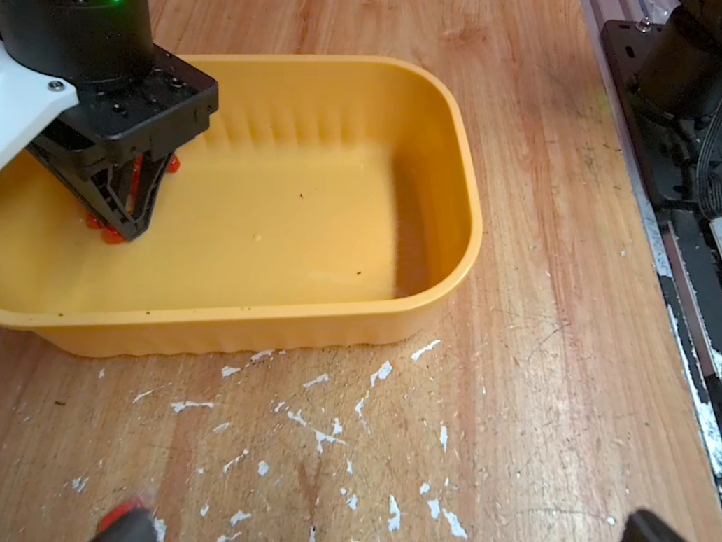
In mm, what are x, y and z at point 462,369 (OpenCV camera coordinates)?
(57, 50, 259)

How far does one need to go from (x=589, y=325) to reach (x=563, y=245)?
0.054 metres

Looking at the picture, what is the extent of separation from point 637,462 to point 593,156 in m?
0.205

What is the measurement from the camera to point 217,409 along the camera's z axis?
246 mm

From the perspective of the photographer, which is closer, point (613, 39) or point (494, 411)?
point (494, 411)

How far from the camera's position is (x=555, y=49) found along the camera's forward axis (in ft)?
1.339

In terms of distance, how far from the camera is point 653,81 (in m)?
0.347

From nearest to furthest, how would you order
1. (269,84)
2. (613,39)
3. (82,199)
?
(82,199)
(269,84)
(613,39)

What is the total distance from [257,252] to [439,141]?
12.9 cm

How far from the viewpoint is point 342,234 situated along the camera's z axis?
0.982ft

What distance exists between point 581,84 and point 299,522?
37.0 cm

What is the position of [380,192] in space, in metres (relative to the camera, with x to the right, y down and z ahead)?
(0.014, -0.050, 0.317)

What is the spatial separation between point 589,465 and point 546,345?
0.203 ft

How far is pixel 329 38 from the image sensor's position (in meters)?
0.405

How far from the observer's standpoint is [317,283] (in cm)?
28.2

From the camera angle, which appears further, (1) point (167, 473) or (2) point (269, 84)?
(2) point (269, 84)

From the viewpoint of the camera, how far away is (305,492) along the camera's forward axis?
227mm

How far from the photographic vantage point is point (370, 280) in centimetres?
28.4

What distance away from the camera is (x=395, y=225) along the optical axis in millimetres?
304

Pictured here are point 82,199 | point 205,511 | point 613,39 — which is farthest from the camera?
point 613,39

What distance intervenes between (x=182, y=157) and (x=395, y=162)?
14.4 centimetres

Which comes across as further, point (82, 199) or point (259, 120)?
point (259, 120)

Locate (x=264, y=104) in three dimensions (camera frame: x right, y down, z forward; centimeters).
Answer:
(-6.1, -10.0, 30.3)
